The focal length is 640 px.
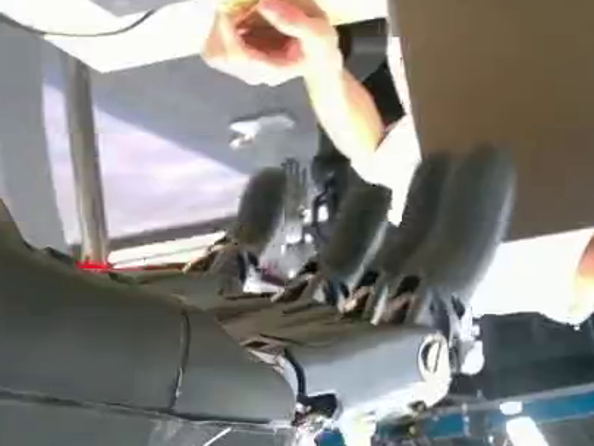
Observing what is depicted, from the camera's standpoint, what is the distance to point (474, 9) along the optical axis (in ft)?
1.104

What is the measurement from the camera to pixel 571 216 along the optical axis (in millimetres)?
276

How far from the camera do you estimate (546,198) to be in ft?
0.927

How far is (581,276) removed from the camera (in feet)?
2.653

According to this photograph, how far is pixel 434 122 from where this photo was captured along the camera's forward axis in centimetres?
31.4

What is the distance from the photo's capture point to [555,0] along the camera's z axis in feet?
1.070

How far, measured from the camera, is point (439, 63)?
328 mm

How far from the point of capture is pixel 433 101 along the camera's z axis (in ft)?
1.046
